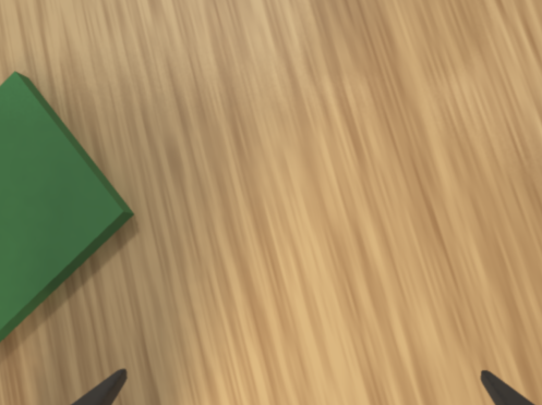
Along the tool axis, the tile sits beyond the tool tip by 9.2 centimeters.
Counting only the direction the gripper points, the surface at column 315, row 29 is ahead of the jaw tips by 9.9 centimeters.
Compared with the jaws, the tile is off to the left.
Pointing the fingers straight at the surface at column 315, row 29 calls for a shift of 0.5 centimeters right and 10.9 centimeters up.
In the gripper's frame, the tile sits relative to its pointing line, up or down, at 2.9 centimeters up.
